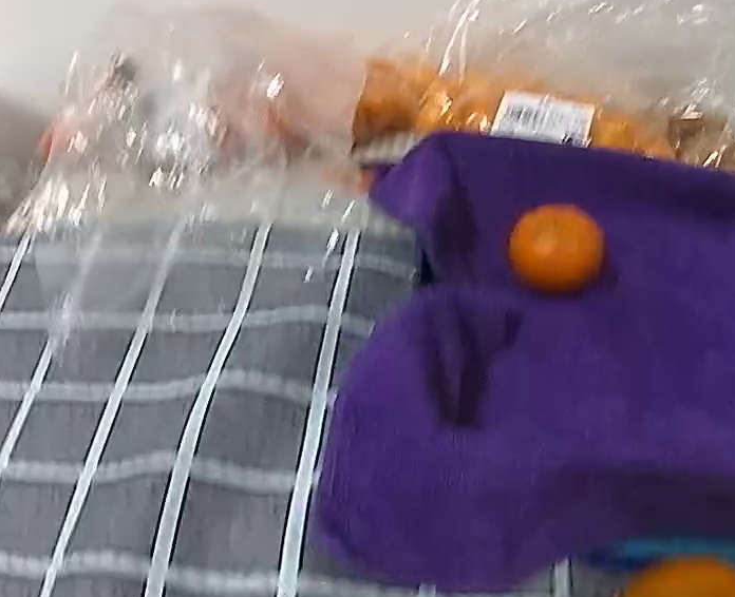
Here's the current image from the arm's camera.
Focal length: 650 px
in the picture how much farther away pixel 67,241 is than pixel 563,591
0.118 m

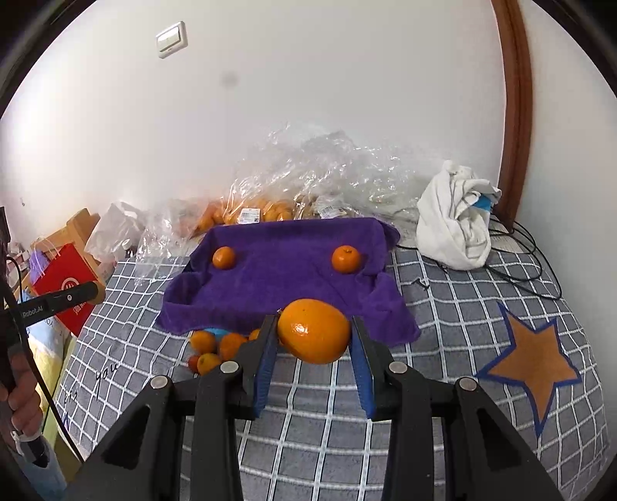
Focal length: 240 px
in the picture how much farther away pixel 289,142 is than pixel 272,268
0.086 m

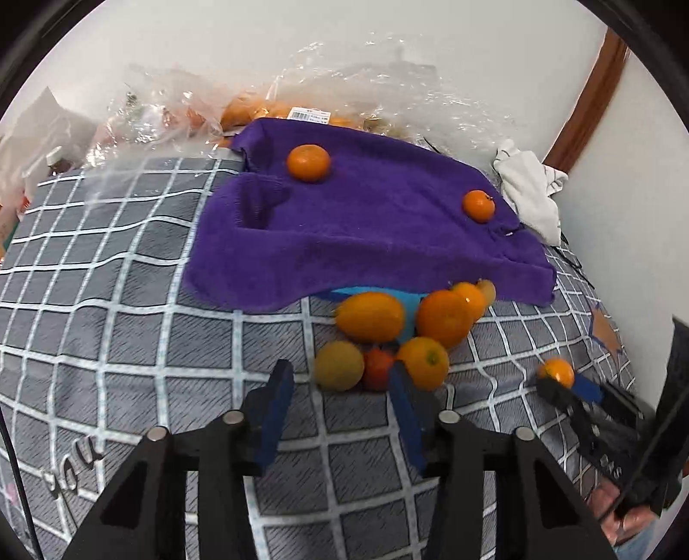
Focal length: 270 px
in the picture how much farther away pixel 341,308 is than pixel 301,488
0.058 m

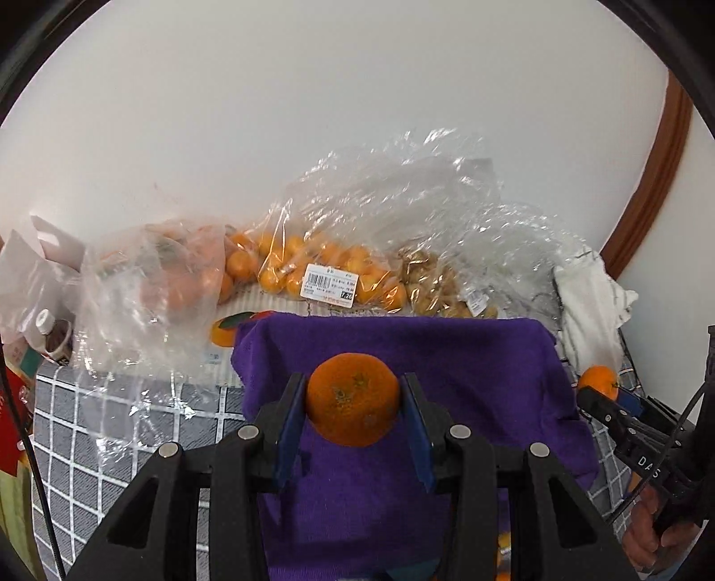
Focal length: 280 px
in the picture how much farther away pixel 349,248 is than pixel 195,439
0.130 m

